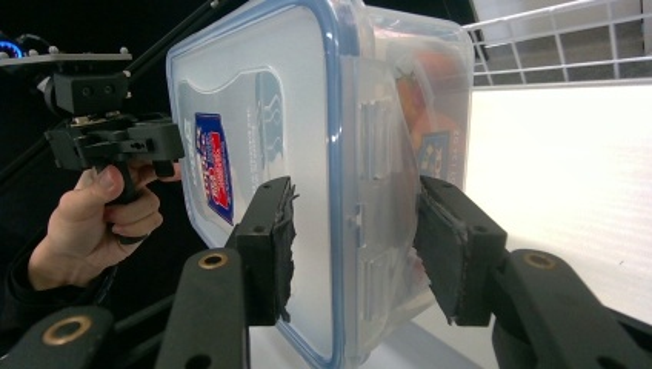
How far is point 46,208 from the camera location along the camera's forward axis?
3.263 ft

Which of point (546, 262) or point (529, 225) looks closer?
point (546, 262)

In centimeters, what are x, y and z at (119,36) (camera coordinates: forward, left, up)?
(102.6, 63.8, 45.8)

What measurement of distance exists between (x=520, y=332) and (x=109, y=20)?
1.29 meters

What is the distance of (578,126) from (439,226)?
0.44 m

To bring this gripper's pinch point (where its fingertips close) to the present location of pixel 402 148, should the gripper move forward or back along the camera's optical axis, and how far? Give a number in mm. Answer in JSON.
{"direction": "back", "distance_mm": 21}

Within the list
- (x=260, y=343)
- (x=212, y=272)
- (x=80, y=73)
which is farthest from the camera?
(x=260, y=343)

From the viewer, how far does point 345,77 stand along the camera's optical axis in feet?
0.26

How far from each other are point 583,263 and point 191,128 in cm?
36.1

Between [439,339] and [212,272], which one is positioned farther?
[439,339]

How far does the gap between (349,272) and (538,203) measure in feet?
1.23

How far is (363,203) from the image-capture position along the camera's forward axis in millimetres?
87

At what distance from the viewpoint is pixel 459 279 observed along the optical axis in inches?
2.87

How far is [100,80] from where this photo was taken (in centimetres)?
26.6

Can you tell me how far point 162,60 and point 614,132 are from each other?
1156 mm

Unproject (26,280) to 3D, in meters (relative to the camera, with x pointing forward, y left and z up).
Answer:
(0.317, 0.285, -0.092)

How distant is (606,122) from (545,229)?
158mm

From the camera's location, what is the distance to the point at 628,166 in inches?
13.67

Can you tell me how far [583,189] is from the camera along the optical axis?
1.191ft

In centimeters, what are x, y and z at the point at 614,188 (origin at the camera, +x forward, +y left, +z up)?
(34.5, -30.1, -0.4)

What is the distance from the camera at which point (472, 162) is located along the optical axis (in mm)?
478

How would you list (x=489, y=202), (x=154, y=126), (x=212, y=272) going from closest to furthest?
1. (x=212, y=272)
2. (x=154, y=126)
3. (x=489, y=202)

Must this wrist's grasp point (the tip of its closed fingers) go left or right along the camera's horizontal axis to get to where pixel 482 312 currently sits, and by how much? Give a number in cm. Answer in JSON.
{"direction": "right", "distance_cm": 2.6}

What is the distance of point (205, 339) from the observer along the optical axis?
48 mm

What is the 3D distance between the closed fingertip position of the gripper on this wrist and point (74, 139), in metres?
0.22

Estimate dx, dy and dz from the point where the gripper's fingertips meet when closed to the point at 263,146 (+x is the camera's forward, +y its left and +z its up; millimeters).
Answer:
(35, 36, 23)

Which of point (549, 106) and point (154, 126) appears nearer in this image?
point (154, 126)
